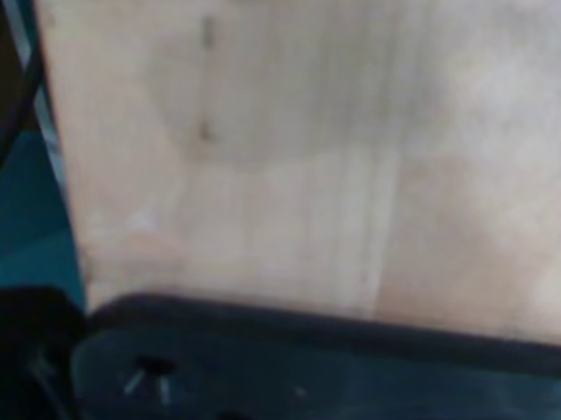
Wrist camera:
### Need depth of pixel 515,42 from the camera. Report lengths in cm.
The camera is 9.7cm from pixel 515,42.

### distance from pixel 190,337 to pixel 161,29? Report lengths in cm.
Just about 4.5cm.

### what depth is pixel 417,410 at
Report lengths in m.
0.133m or so.

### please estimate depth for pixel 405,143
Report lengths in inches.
The depth is 4.2in.

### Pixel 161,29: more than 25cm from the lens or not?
No

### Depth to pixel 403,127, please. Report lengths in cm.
10.6cm from the camera.

